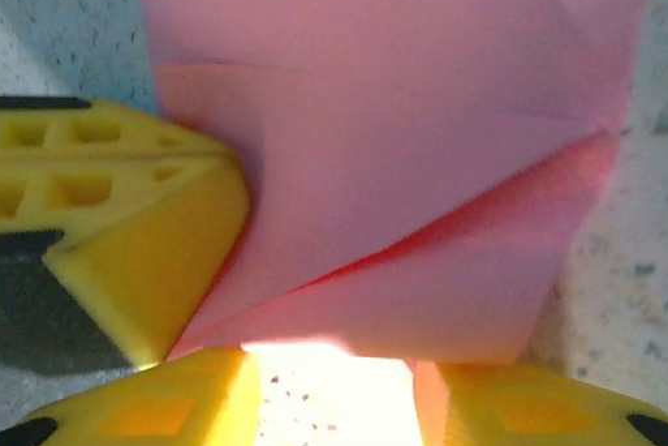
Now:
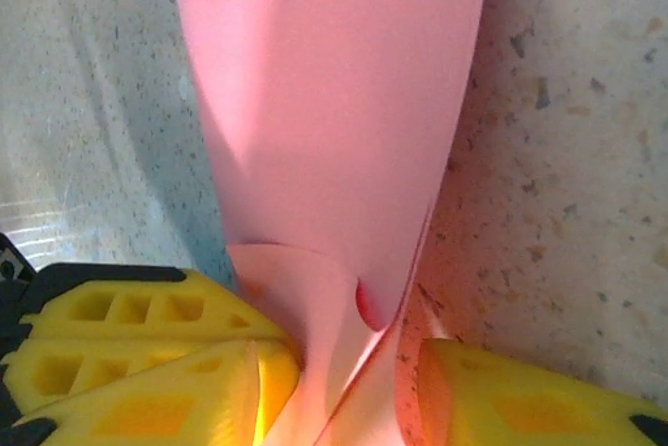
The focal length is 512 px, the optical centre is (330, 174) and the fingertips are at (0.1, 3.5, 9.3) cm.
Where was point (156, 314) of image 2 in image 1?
[57, 138]
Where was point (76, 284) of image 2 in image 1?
out of view
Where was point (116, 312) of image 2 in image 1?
out of view
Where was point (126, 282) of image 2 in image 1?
[8, 110]
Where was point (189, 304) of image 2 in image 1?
[101, 128]
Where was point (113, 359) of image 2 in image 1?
[1, 179]
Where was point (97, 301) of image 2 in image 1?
out of view
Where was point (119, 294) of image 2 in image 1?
out of view
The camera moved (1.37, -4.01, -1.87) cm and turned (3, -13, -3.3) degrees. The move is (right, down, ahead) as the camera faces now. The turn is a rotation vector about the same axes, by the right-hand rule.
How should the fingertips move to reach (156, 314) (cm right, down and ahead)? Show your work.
Match in image 1: (57, 138)
Lens distortion: small
Without the rotation = (57, 138) rotated by (-3, 13, 3.3) degrees = (194, 156)
Parallax in y = 156 - 314 = -158 px
Pixels from centre = 156 - 174 = -18 px
Depth = (focal length * move down - pixels from centre * move ahead) / parallax = (512 * (-4.01) - (-18) * (-1.87)) / (-158) = (-2053.12 - 33.66) / (-158) = -2086.78 / (-158) = 13.2 cm
Right of the camera = (x - centre x) * depth / focal length = (156 - 330) * 13.2 / 512 = -4.5 cm
Down from the camera = (y - centre y) * depth / focal length = (314 - 174) * 13.2 / 512 = 3.6 cm
Offset = (right, down, depth) - fingertips = (-4.5, 3.6, 13.2) - (0.1, 3.5, 9.3) = (-4.6, 0.1, 3.9) cm
Between the fingers? no
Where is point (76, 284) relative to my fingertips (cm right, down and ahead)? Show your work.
Match in image 1: out of view, so can't triangulate
Depth ~ 13.5 cm
Right of the camera = (x - centre x) * depth / focal length = (76 - 330) * 13.5 / 512 = -6.7 cm
Down from the camera = (y - centre y) * depth / focal length = (284 - 174) * 13.5 / 512 = 2.9 cm
Offset = (right, down, depth) - fingertips = (-6.7, 2.9, 13.5) - (0.1, 3.5, 9.3) = (-6.8, -0.6, 4.2) cm
Between the fingers? no
